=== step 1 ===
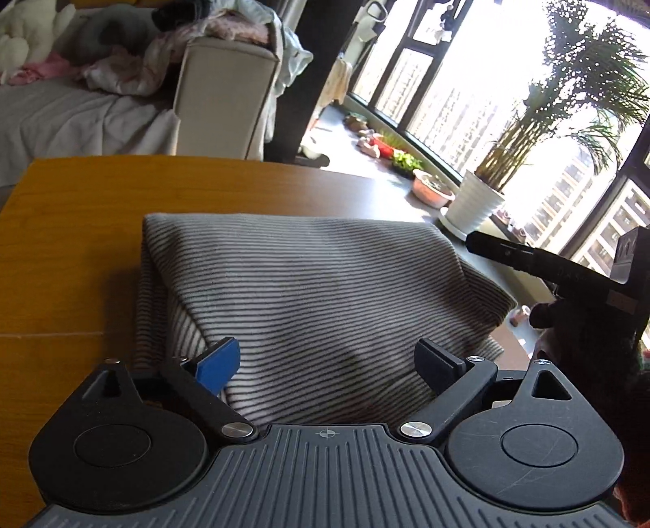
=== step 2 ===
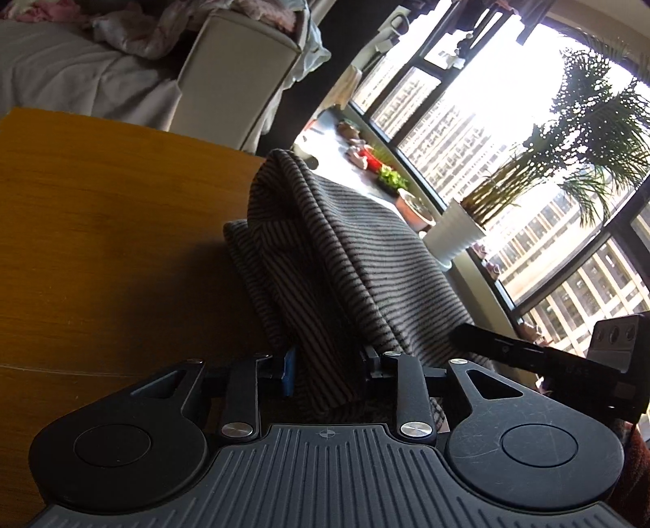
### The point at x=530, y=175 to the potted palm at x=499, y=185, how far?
22.7 cm.

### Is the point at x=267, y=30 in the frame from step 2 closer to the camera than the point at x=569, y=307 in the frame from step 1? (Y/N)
N.

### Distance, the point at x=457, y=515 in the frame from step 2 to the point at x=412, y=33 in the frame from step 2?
410.3 cm.

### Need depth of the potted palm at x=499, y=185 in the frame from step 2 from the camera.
161.4 cm.

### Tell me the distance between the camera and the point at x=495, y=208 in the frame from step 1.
166.2 cm.

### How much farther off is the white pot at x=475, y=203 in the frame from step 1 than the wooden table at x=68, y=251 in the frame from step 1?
148.5 cm.

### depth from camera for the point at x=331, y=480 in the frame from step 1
4.6 cm.

